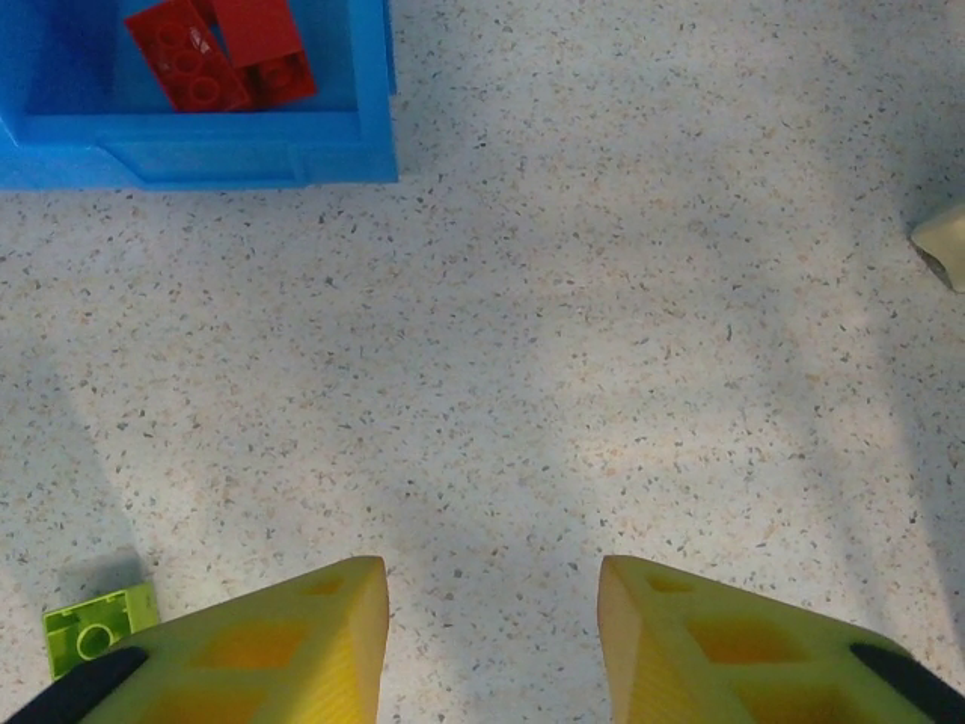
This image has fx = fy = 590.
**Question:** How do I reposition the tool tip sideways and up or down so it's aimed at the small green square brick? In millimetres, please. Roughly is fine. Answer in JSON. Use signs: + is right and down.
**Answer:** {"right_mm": -154, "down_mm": 116}

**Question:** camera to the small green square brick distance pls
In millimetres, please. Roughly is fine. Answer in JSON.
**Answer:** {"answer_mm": 222}

